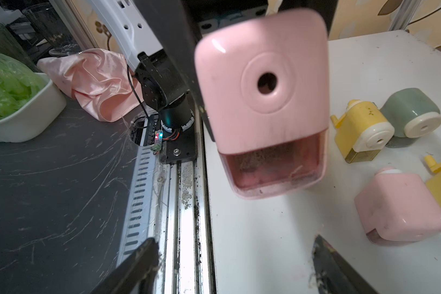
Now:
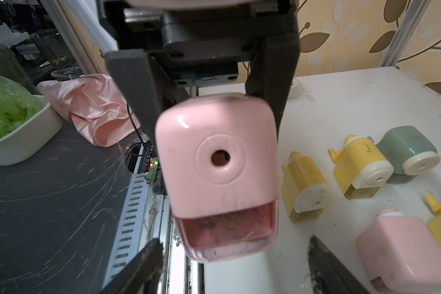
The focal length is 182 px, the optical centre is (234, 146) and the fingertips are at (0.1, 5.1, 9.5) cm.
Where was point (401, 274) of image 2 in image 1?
[394, 223]
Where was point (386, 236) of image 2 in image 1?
[382, 191]
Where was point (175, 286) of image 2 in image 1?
[185, 242]
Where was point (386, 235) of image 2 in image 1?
[383, 190]
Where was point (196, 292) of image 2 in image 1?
[205, 247]
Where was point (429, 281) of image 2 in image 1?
[421, 228]
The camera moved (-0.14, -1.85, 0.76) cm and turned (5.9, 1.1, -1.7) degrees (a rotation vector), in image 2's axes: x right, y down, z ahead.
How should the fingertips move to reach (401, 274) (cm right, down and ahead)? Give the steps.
In image 1: (394, 223)
Lens distortion: small, but non-square pixels can throw off triangulation
Estimated depth ≈ 19.7 cm
Right of the camera ≈ 18.1 cm
Down from the camera ≈ 12.9 cm
From the fingertips = (right, down, depth) - fingertips = (18.1, 12.9, 19.7) - (0.1, 5.1, 9.5) = (18.0, 7.8, 10.2) cm
Would closing now pinch that exact spot? no
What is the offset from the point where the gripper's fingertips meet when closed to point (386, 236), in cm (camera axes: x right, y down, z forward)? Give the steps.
In image 1: (382, 191)
Lens distortion: small, but non-square pixels can throw off triangulation
Estimated depth ≈ 21.2 cm
Right of the camera ≈ 17.7 cm
Down from the camera ≈ 9.7 cm
From the fingertips = (right, down, depth) - fingertips = (17.7, 9.7, 21.2) - (0.1, 5.1, 9.5) = (17.6, 4.6, 11.7) cm
Would closing now pinch that exact spot? no
